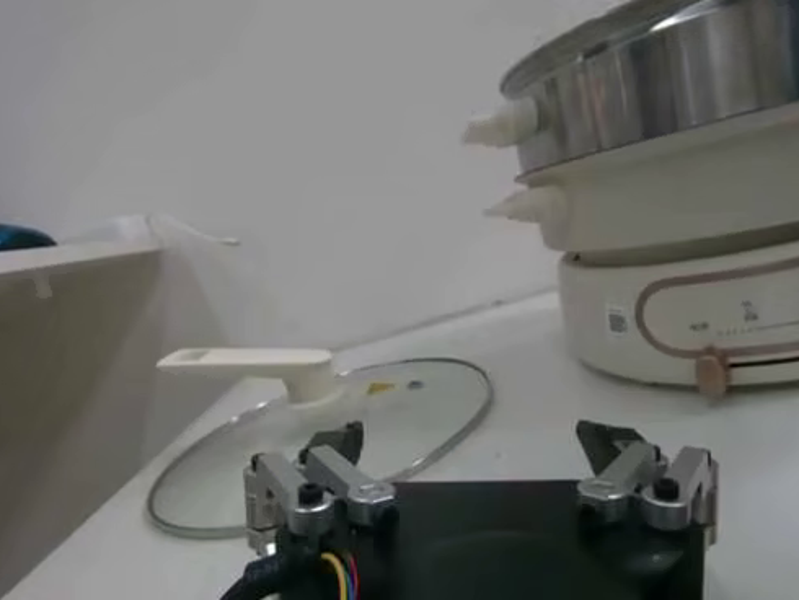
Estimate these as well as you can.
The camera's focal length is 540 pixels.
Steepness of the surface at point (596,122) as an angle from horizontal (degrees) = 86
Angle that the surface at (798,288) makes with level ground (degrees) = 83
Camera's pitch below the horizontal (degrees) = 9
